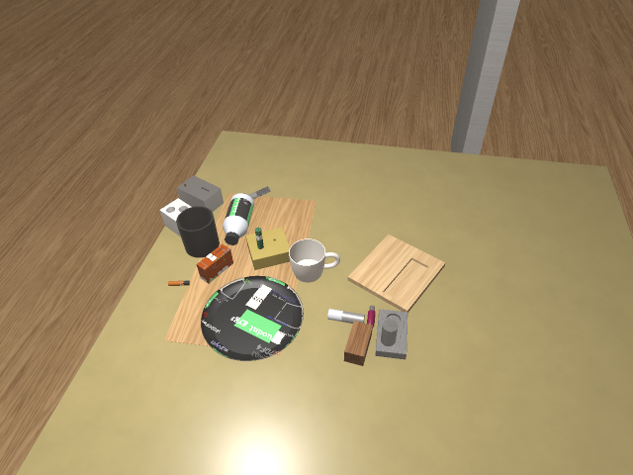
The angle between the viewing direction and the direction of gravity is 45°.
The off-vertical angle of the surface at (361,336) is 90°.
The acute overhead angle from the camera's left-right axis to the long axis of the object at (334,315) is 13°.
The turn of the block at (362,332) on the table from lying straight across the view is 73°.
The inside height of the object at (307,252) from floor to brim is 6 cm.
